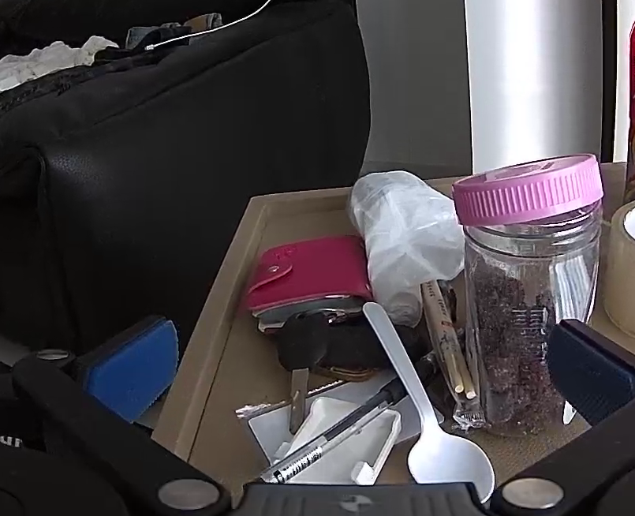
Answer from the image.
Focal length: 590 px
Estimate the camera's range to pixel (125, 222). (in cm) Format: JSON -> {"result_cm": 78.8}
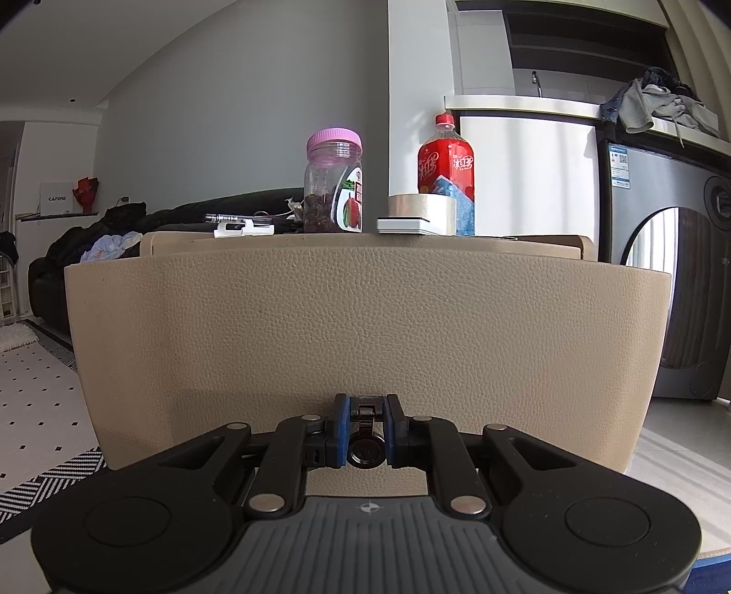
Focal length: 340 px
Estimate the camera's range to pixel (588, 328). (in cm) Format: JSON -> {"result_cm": 14.2}
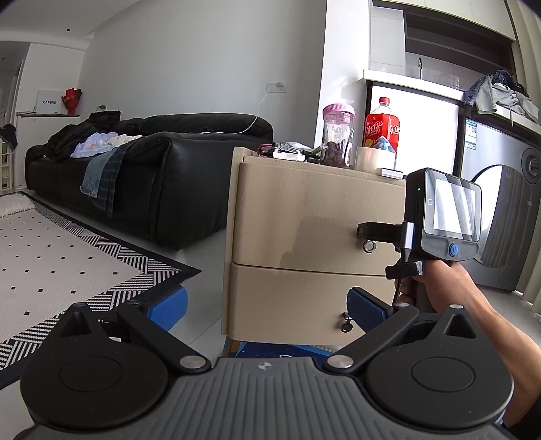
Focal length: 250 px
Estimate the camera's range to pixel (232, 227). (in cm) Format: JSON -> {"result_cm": 38.9}
